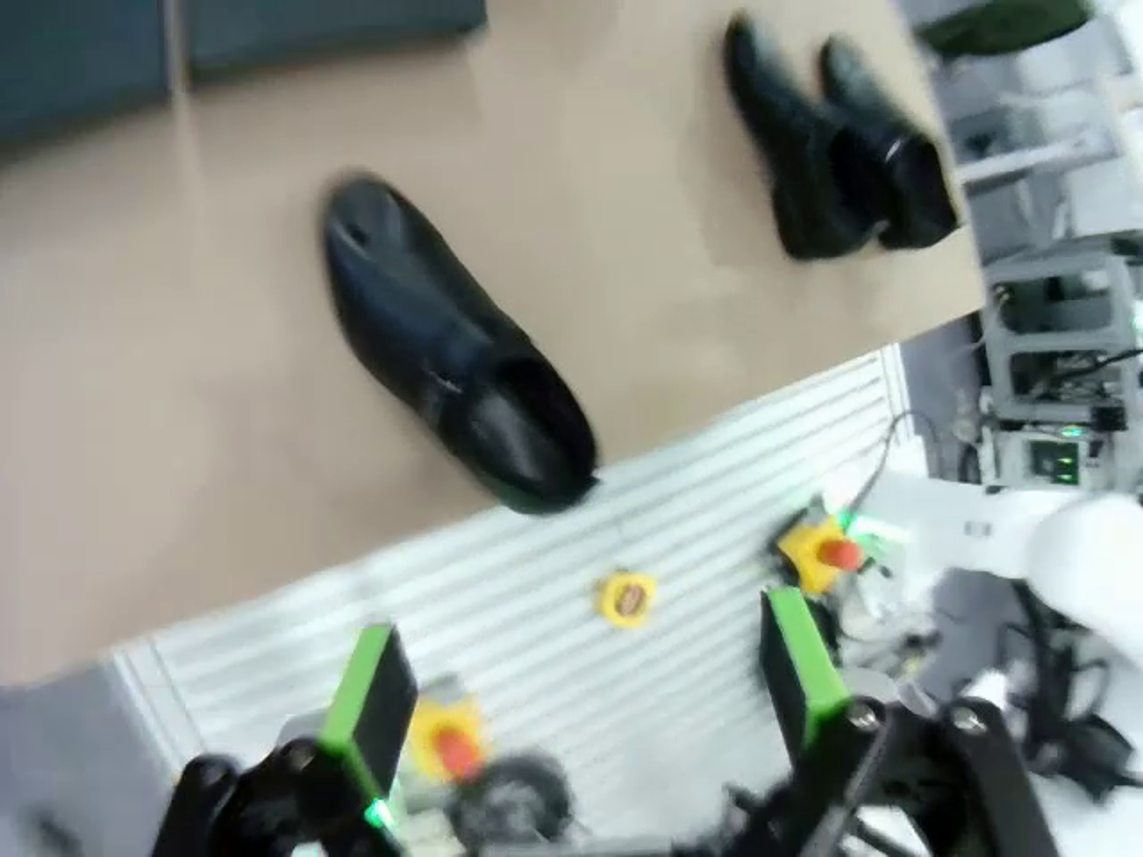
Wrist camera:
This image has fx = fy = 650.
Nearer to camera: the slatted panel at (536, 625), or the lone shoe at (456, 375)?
The lone shoe.
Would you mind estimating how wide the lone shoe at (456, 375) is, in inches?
Approx. 3.4 in.
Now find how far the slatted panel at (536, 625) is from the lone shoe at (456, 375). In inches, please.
Approx. 14.2 in.
